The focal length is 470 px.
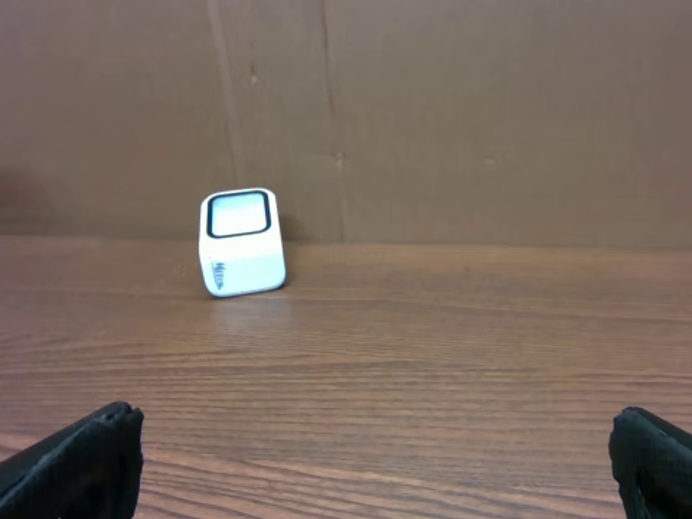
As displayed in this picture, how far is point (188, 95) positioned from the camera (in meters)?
0.636

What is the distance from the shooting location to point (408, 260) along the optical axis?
0.592 meters

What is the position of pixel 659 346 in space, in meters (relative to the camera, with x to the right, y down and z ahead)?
(0.278, 0.078, 0.389)

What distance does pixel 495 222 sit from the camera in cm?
59.9

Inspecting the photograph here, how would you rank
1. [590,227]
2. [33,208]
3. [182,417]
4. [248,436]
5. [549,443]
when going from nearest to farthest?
[549,443] < [248,436] < [182,417] < [590,227] < [33,208]

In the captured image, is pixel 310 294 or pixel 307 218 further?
pixel 307 218

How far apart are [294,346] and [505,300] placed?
8.77 inches

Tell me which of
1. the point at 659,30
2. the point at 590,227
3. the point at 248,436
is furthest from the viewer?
the point at 590,227

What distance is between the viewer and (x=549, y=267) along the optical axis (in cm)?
54.2

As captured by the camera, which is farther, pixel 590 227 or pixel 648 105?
pixel 590 227

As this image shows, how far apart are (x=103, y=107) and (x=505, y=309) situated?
1.975 ft

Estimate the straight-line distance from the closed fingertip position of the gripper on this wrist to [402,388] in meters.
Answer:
0.293

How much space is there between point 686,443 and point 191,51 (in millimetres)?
663

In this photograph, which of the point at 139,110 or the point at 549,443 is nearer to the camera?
the point at 549,443

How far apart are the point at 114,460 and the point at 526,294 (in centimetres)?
46.4

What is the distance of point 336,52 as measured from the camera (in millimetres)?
563

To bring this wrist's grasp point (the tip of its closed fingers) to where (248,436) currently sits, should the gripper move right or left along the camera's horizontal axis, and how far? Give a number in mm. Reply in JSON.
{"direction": "left", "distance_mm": 78}

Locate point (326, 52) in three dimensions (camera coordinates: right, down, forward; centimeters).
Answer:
(-2.2, -25.0, 56.6)

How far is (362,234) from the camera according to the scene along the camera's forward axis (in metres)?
0.656

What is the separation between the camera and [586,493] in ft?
0.895

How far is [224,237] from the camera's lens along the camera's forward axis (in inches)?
21.11

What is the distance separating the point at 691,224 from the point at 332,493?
530mm

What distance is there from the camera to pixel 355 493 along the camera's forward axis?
0.294m

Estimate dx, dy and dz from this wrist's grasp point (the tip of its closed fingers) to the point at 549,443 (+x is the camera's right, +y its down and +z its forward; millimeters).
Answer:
(133, 93, 216)

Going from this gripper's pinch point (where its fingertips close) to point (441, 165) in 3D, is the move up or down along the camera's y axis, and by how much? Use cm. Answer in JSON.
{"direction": "up", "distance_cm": 15.4}

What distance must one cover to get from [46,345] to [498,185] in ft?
1.728

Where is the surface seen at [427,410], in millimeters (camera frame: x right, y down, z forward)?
(63, 115, 352)
